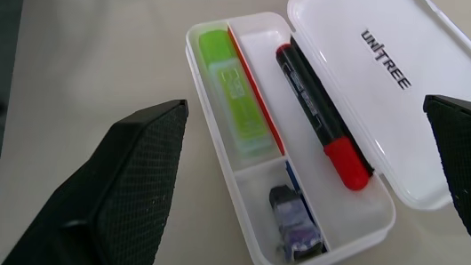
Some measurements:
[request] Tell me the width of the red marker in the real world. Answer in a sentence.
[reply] Edge to edge, the red marker spans 0.015 m.
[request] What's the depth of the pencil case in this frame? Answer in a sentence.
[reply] The pencil case sits 0.216 m from the camera.
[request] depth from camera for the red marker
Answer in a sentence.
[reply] The red marker has a depth from the camera of 0.235 m.
